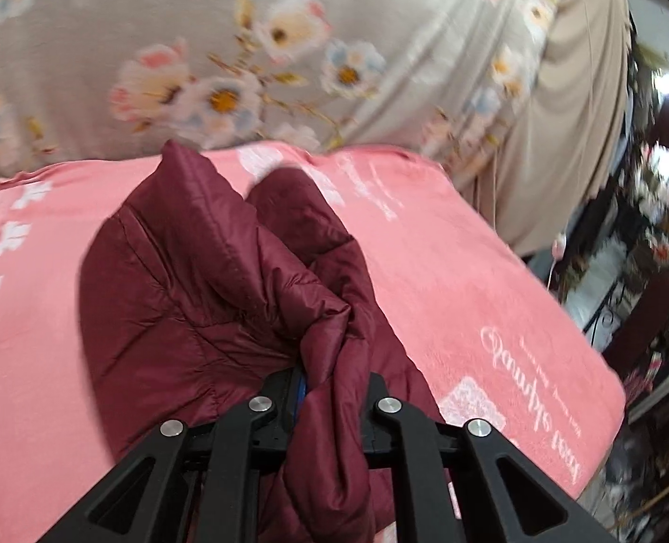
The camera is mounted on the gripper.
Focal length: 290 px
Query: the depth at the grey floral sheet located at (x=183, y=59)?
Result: about 39.8 centimetres
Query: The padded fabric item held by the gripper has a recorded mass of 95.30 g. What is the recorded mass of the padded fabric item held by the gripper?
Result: 95.30 g
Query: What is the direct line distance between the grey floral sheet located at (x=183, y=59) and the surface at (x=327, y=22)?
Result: about 31.1 centimetres
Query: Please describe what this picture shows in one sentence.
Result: A black gripper holds a crumpled maroon padded fabric item above a pink surface with white designs, with a floral cloth behind it and a cluttered area to the right.
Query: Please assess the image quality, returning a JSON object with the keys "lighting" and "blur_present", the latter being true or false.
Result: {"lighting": "bright", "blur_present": true}
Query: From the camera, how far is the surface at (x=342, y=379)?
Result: about 8.3 centimetres
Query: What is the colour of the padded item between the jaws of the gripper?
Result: Dark maroon
